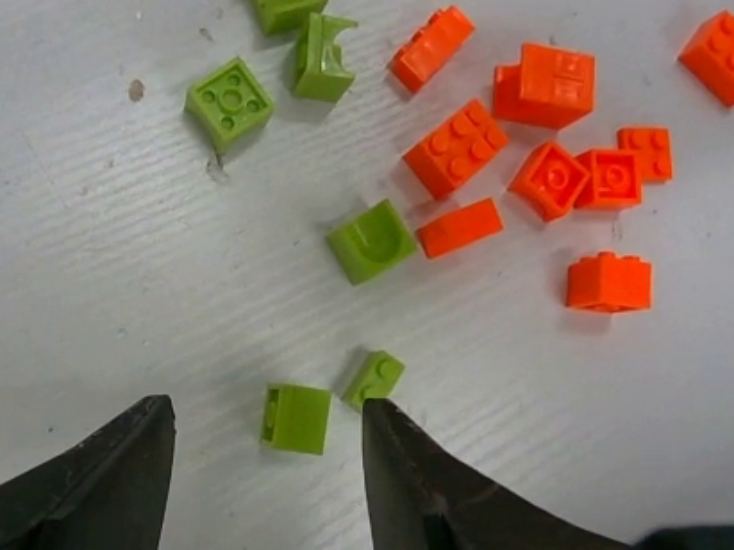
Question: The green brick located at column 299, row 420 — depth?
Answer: 0.165 meters

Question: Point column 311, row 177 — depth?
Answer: 0.190 meters

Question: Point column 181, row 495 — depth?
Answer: 0.167 meters

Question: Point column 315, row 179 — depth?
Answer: 0.191 meters

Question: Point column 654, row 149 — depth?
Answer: 0.223 meters

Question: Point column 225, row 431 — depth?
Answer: 0.173 meters

